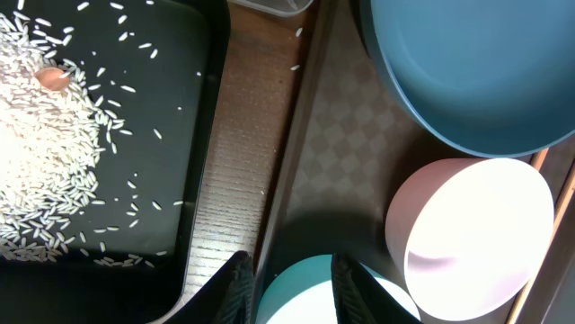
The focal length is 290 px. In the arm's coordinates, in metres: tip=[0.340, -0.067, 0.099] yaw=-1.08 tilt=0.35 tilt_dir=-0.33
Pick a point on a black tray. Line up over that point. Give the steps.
Black tray: pixel (73, 291)
Spot straight below the gripper: (247, 178)
Offset right in the picture: about -0.107 m
Offset up in the picture: about -0.060 m
Picture right, in the arm's axes = (cos(yaw), sin(yaw)) = (cos(-1.08), sin(-1.08)) = (0.471, -0.882)
Picture up, in the arm's axes = (-sin(yaw), cos(yaw)) = (0.882, 0.471)
Move = offset right * picture right + offset up * picture up = -0.107 * (0.471, -0.882) + (-0.060) * (0.882, 0.471) = (-0.103, 0.066) m
Target = tip + move = (0.340, -0.067) + (-0.103, 0.066) = (0.237, -0.001) m
Length of the move = sqrt((-0.103)^2 + 0.066^2) = 0.122 m
Already lined up (within 0.02 m)? 0.122 >= 0.02, so no
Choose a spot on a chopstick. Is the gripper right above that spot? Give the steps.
Chopstick: pixel (560, 206)
Spot straight below the gripper: (247, 178)
Offset right in the picture: about 0.283 m
Offset up in the picture: about -0.043 m
Picture right, in the arm's axes = (cos(yaw), sin(yaw)) = (cos(-1.08), sin(-1.08)) = (0.471, -0.882)
Picture up, in the arm's axes = (-sin(yaw), cos(yaw)) = (0.882, 0.471)
Move = offset right * picture right + offset up * picture up = 0.283 * (0.471, -0.882) + (-0.043) * (0.882, 0.471) = (0.095, -0.270) m
Target = tip + move = (0.340, -0.067) + (0.095, -0.270) = (0.435, -0.337) m
Length of the move = sqrt(0.095^2 + (-0.270)^2) = 0.286 m
Lined up (within 0.02 m)? 0.286 >= 0.02, so no
